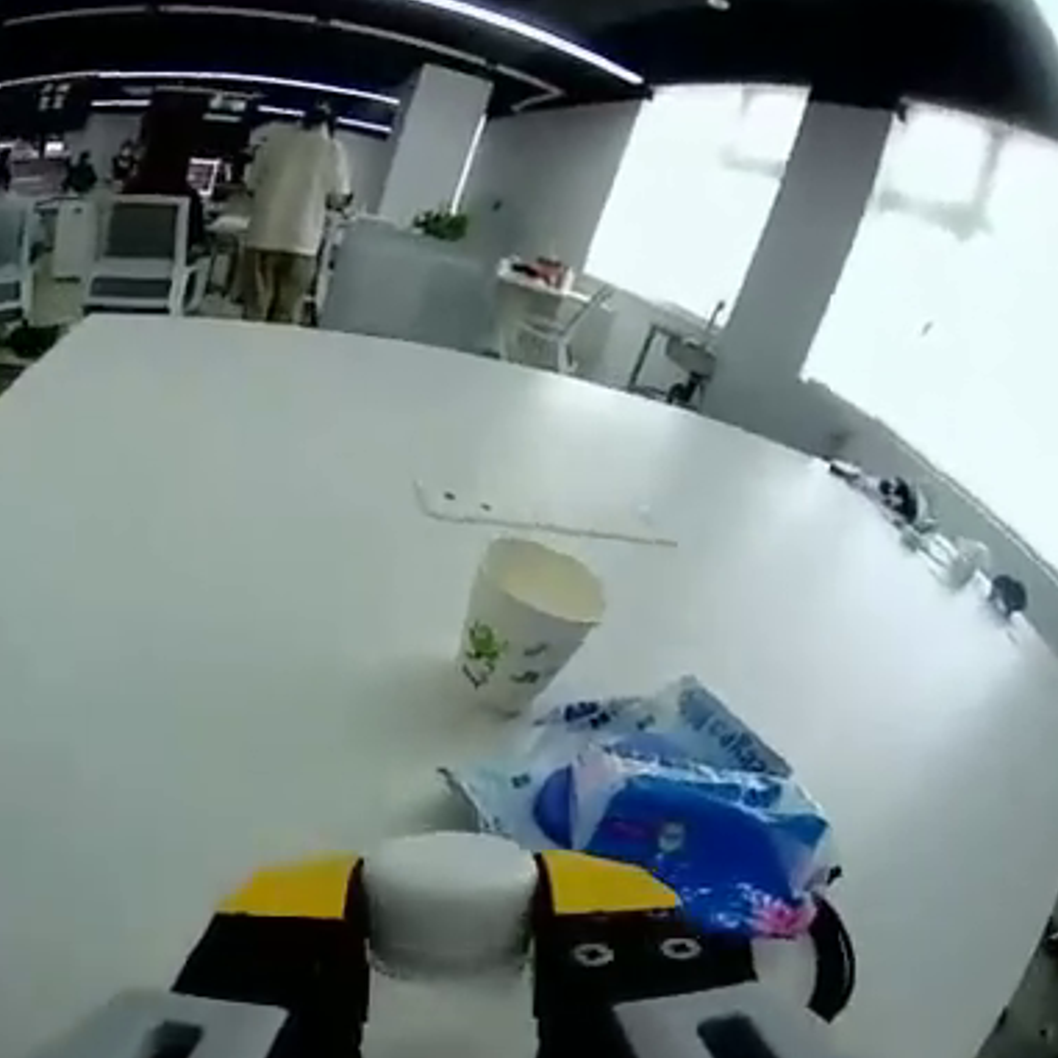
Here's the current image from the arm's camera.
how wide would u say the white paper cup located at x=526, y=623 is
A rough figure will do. I'd estimate 6 cm.
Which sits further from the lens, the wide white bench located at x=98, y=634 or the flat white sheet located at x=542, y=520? The flat white sheet.
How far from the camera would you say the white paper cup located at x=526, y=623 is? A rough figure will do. It's roughly 29 cm from the lens.
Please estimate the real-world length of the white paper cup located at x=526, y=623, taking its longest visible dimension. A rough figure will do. I'd put the white paper cup located at x=526, y=623 at 10 cm.
